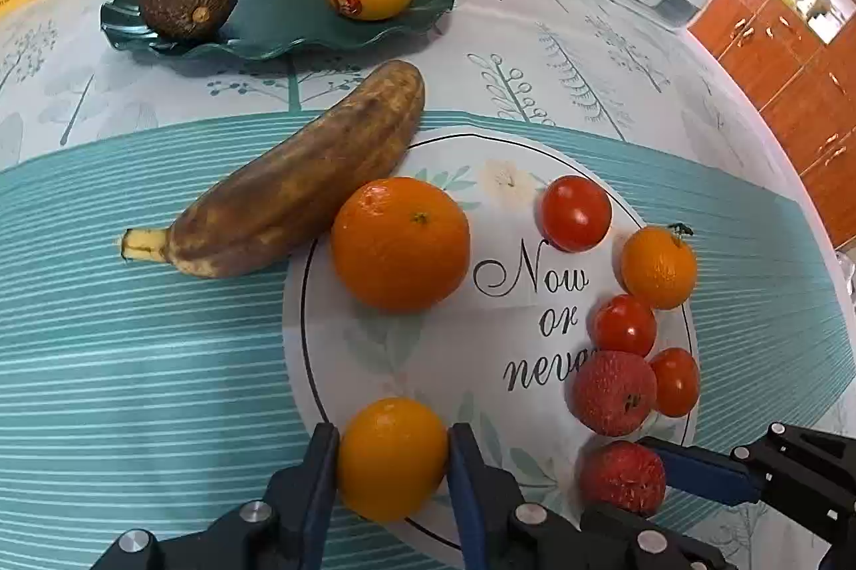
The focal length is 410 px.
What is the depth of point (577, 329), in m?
0.161
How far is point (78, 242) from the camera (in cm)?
13.3
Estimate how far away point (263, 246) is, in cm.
12.4
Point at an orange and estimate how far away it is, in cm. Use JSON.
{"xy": [401, 235], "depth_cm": 11.7}
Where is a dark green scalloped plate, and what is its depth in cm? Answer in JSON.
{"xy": [283, 13], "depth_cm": 19.2}
